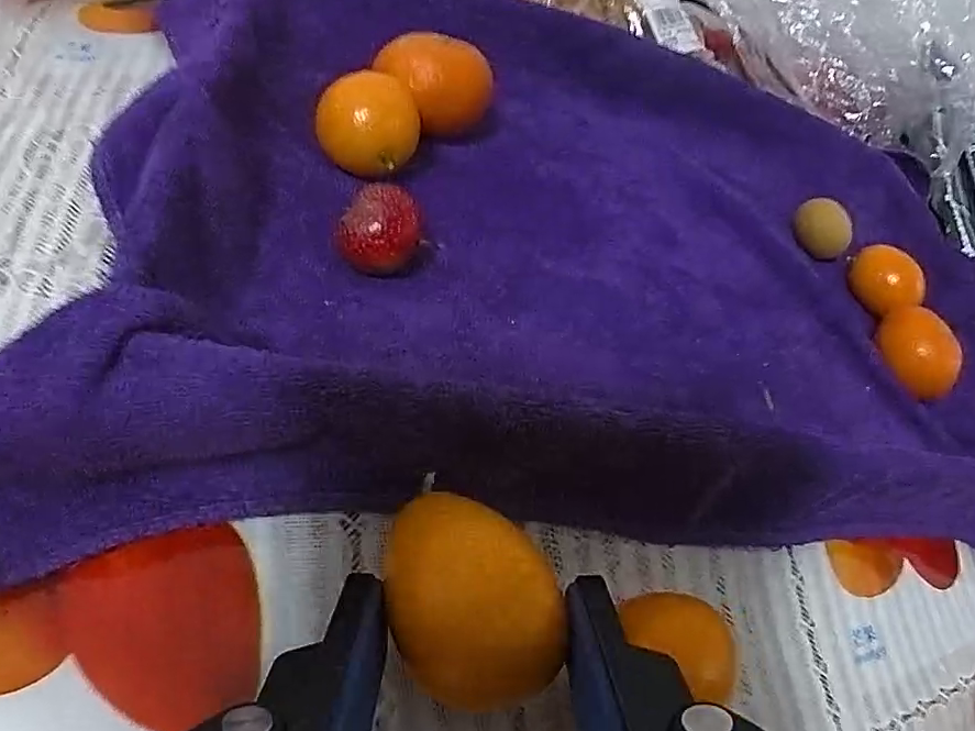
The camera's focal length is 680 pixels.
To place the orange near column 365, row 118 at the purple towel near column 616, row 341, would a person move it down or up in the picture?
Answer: down
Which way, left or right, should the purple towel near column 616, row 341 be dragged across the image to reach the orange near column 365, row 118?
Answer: left
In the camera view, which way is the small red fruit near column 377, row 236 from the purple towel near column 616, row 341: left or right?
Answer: left
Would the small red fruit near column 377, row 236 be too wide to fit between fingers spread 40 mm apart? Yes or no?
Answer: no
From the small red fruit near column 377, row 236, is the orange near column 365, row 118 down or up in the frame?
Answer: up
